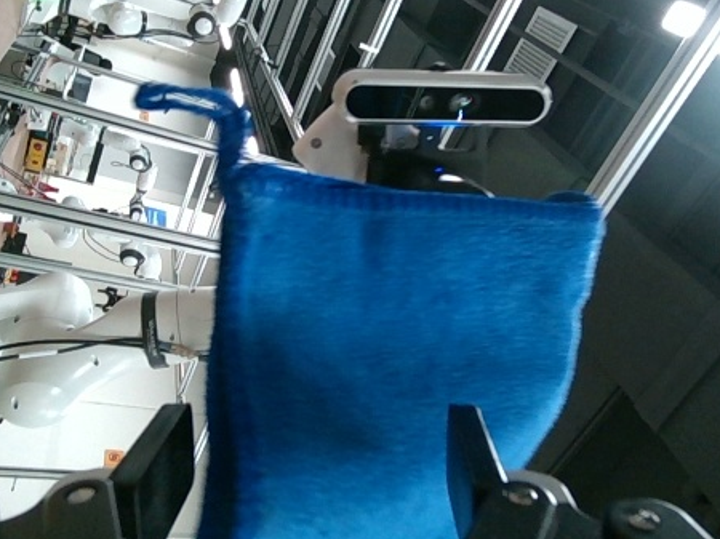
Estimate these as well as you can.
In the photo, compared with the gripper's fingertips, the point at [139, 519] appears lower.
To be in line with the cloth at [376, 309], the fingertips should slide 0.6 inches to the right.
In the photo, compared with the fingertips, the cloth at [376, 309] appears higher.
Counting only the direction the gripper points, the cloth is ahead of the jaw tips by 0.5 inches.
